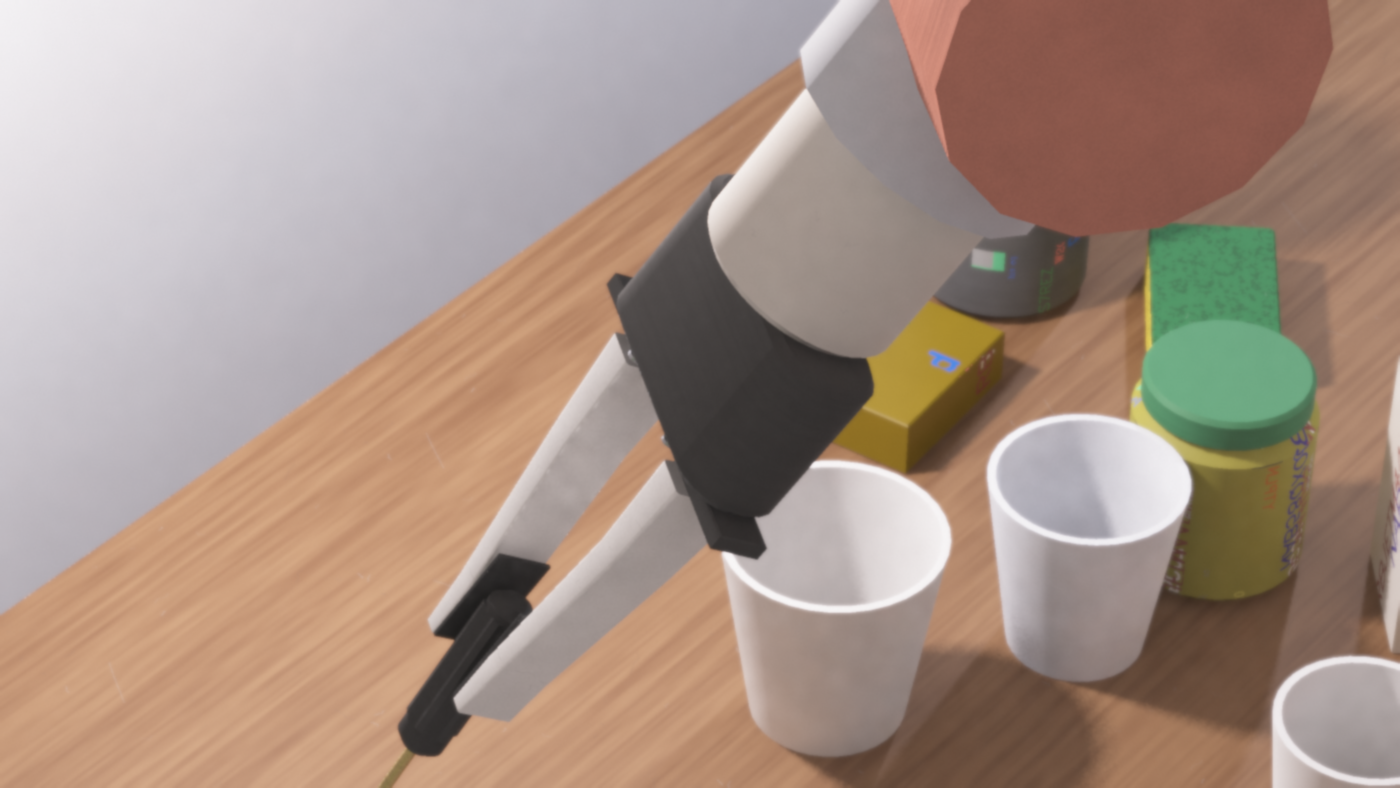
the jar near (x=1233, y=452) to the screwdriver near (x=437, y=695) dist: 0.50 metres.
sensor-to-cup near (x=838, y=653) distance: 1.59 metres.
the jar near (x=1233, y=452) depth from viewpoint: 1.67 metres.
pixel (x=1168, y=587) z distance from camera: 1.71 metres.
